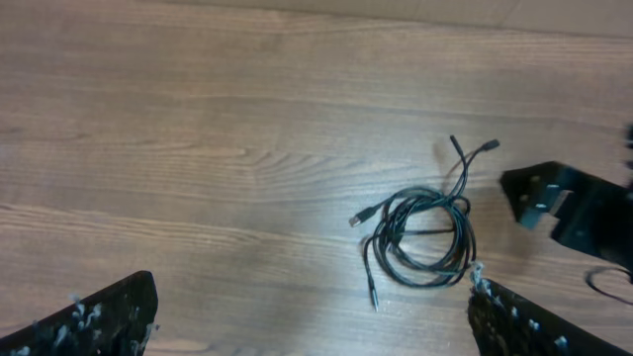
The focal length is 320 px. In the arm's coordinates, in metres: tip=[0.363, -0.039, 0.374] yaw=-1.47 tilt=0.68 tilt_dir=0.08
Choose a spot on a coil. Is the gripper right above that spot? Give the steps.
Coil: at (425, 237)
Where the gripper would land: (311, 260)
Offset right in the image ≈ 0.168 m
Offset up in the image ≈ 0.034 m
Image right, in the arm's axes = (cos(yaw), sin(yaw)) = (cos(-1.47), sin(-1.47)) = (0.101, -0.995)
Image up, in the arm's axes = (-sin(yaw), cos(yaw)) = (0.995, 0.101)
Move = offset right × image right + offset up × image up = 0.168 × (0.101, -0.995) + 0.034 × (0.995, 0.101) = (0.051, -0.164) m
Target = tip + move = (0.363, -0.039) + (0.051, -0.164) = (0.414, -0.203) m
Length of the move = √(0.051² + (-0.164)²) = 0.172 m
Lined up (within 0.02 m)? 0.172 ≥ 0.02, so no
